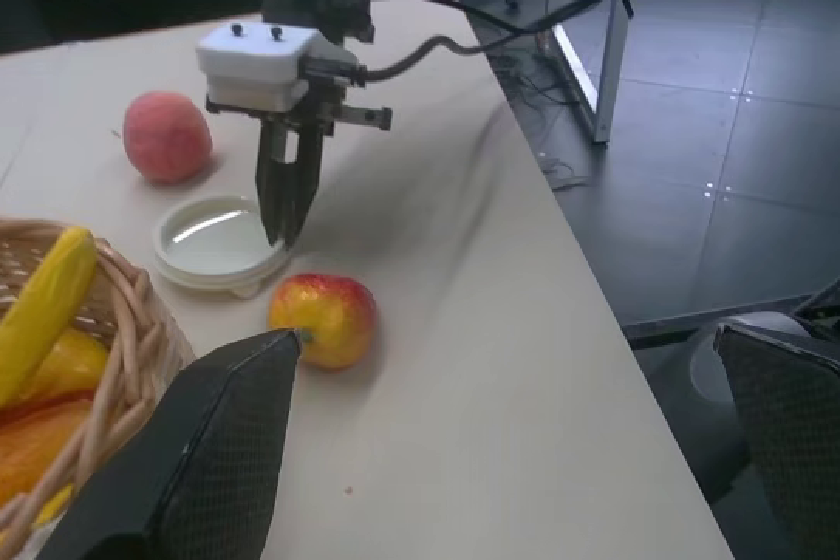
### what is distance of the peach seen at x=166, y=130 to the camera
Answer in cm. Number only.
44.2

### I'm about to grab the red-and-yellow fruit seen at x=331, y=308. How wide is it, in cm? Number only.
5.4

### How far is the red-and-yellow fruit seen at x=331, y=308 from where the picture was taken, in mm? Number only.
309

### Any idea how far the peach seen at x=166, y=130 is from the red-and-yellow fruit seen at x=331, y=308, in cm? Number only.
23.3

